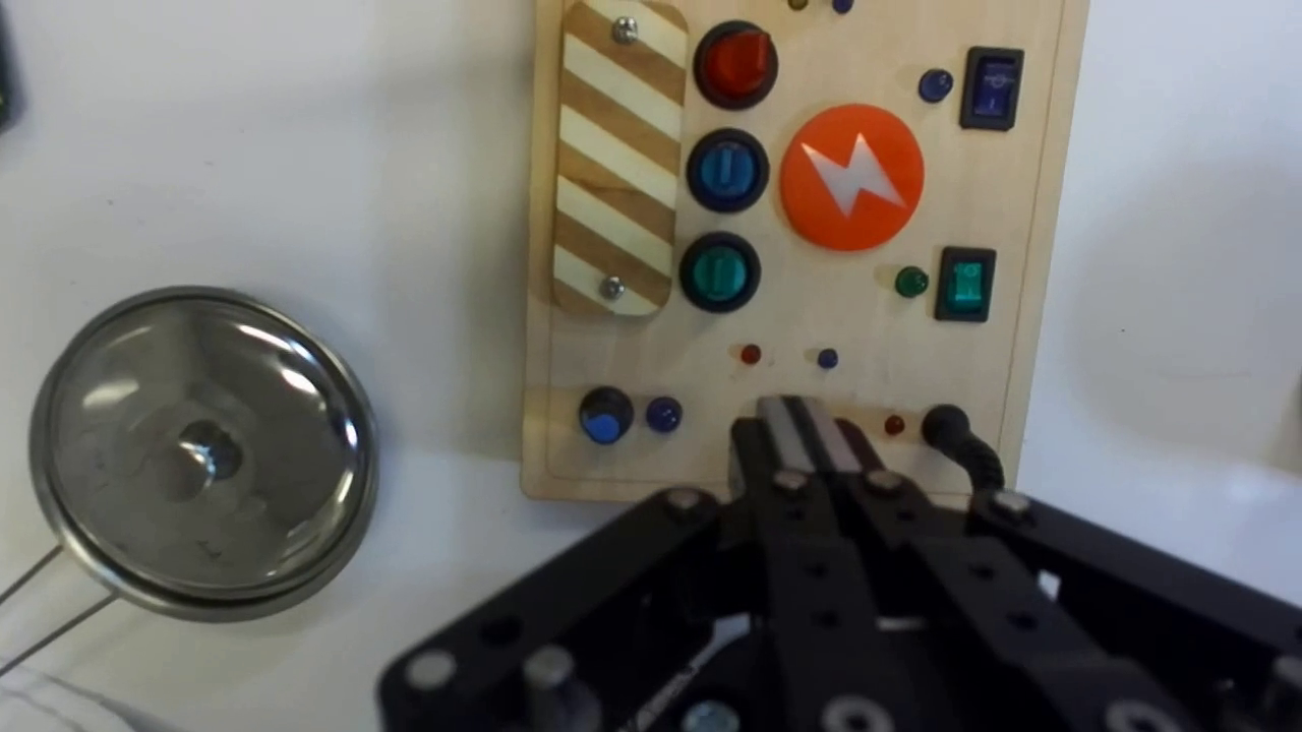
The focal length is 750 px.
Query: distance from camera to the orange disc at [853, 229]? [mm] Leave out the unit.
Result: 208
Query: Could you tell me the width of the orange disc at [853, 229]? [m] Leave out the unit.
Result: 0.040
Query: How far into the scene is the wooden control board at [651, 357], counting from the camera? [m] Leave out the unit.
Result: 0.215
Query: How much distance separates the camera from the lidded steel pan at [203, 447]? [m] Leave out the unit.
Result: 0.209
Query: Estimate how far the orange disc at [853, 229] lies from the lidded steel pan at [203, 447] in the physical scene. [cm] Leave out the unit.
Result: 19.1
